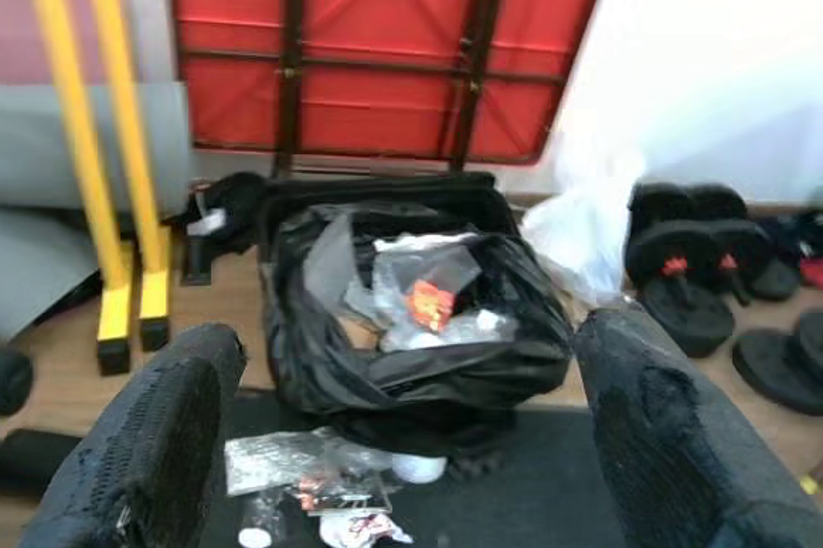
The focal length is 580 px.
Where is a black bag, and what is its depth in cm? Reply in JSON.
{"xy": [446, 392], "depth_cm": 80.6}
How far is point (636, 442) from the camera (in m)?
0.078
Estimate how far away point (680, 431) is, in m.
0.071
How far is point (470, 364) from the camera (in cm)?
83.8
